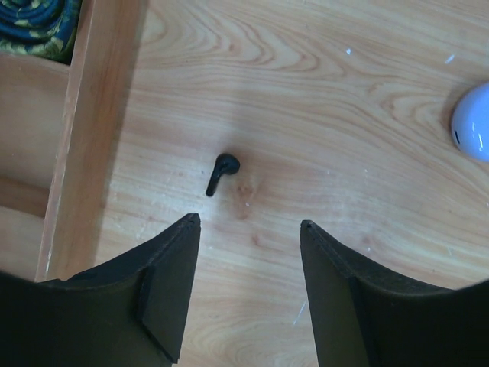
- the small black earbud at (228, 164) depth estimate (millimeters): 196
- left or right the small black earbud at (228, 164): left
